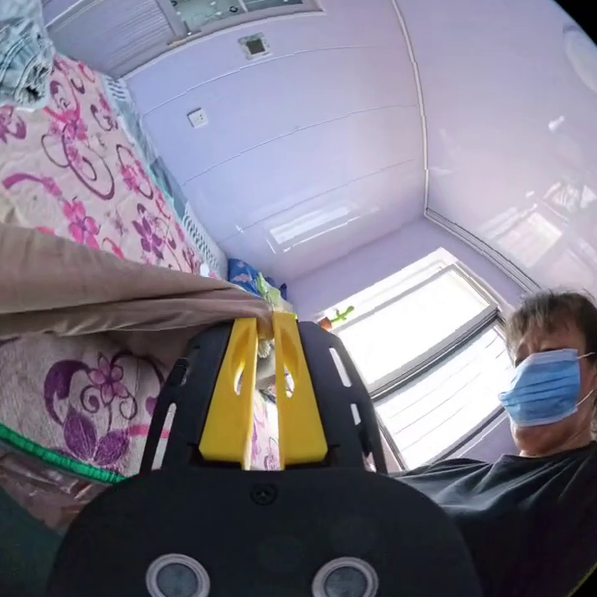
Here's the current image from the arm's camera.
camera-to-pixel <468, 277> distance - 2.05 m
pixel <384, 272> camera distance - 2.30 m
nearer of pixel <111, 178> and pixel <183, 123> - Pixel <111, 178>
